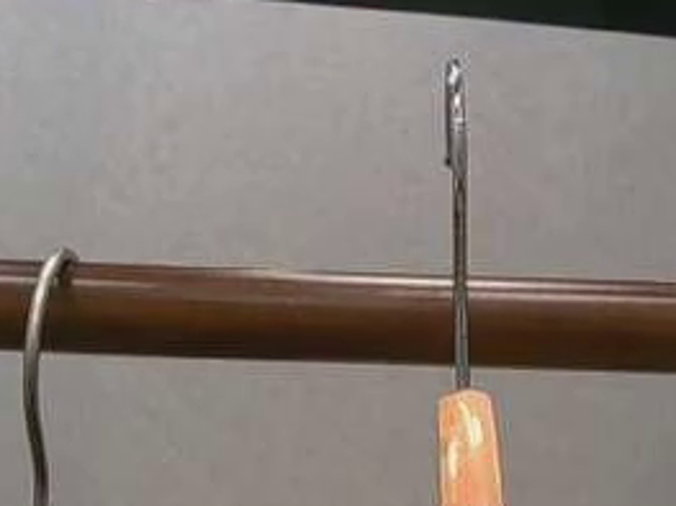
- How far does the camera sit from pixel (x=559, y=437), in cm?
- 199.5 cm.
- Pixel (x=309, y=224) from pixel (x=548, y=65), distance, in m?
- 0.620 m.
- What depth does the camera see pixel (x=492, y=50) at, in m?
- 2.152 m.
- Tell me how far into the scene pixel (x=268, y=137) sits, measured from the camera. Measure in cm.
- 209.8 cm.
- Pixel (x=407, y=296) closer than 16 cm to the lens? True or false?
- False.
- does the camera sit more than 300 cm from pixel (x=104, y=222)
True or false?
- False.
